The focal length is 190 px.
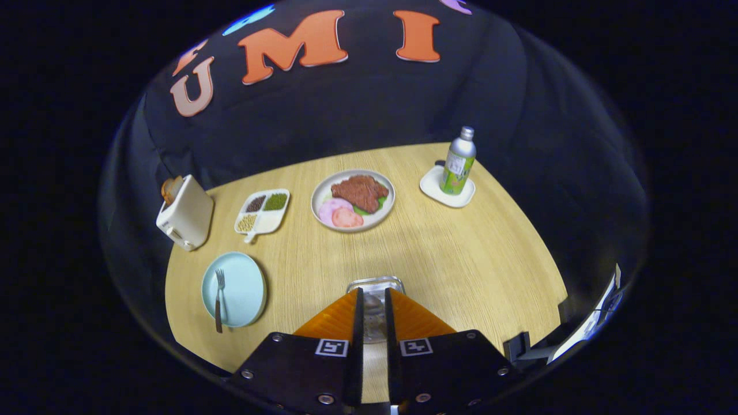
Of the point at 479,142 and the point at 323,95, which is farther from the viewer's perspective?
the point at 479,142

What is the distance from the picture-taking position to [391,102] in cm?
53.9

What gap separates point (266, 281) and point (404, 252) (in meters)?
0.305

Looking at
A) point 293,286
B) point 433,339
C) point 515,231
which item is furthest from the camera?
point 515,231

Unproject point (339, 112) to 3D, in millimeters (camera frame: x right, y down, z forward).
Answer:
(-118, -404, 553)

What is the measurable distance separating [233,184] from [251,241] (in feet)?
1.346

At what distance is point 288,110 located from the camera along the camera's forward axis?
0.506 metres

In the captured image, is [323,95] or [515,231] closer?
[515,231]

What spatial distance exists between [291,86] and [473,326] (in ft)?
2.796

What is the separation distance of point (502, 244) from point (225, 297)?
64.7 centimetres

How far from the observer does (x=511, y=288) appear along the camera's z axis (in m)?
0.278

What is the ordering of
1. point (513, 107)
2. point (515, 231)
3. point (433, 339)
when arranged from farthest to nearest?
point (513, 107) → point (515, 231) → point (433, 339)

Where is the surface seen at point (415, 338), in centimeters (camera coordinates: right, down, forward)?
(2.1, 7.1, 7.5)

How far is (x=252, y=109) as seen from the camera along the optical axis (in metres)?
0.463

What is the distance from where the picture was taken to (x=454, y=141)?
356 millimetres

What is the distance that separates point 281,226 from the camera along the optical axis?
0.441 m

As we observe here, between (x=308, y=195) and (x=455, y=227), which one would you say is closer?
(x=455, y=227)

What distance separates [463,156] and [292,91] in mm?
568

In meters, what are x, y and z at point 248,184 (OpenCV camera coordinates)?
(-0.483, -0.137, 0.604)

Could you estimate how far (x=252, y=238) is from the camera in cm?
41.6

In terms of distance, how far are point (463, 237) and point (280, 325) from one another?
1.409 ft

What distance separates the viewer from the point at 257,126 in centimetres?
53.2

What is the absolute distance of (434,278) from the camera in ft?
1.057
